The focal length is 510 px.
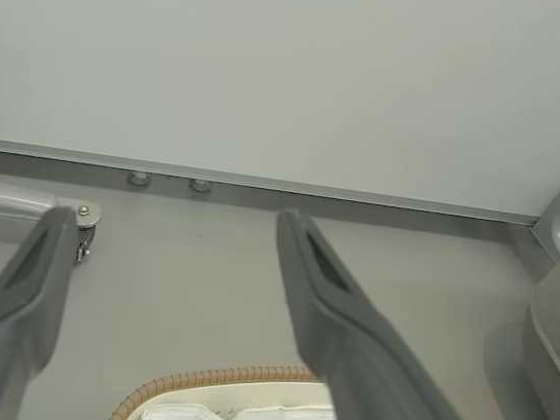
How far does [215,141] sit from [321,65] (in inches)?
6.92

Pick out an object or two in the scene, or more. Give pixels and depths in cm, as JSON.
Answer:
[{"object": "basket", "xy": [214, 380], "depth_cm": 42.2}]

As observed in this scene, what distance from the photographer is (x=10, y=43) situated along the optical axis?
0.564 m

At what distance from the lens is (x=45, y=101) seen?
62.7 centimetres

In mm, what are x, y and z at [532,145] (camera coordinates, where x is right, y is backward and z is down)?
(361, -819, -96)

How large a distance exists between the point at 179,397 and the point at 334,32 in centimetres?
46.8

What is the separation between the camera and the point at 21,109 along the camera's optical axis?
24.63 inches

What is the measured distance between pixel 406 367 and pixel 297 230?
0.033 meters

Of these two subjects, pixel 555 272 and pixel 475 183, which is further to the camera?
pixel 475 183

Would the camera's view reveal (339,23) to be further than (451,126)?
No

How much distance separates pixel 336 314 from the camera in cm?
8.5

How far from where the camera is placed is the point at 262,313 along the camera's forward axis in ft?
2.242

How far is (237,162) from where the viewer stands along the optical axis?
752mm

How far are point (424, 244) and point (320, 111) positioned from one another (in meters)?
0.325

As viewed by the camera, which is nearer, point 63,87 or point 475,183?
point 63,87

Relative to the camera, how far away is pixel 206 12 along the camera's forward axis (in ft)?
1.946

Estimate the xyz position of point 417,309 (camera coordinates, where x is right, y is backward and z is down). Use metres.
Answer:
(0.193, -0.786, 0.143)

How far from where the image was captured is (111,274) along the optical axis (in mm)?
648
